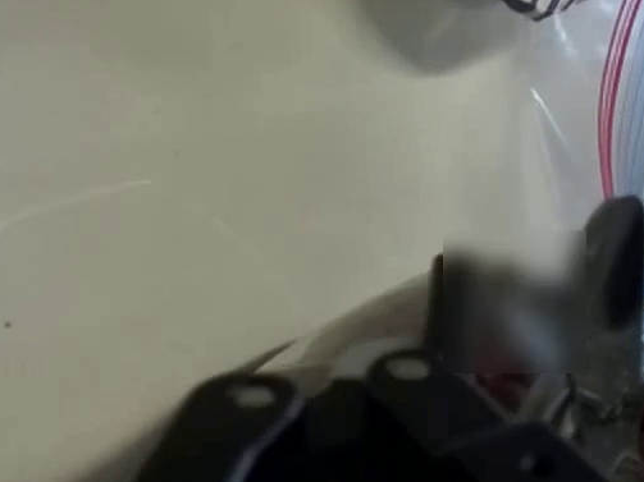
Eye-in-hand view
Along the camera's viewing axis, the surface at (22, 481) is 21.9 cm out.
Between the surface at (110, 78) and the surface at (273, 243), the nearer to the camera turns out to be the surface at (110, 78).
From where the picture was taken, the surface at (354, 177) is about 28.8 cm away.
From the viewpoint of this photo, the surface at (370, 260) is 30.4 cm away.
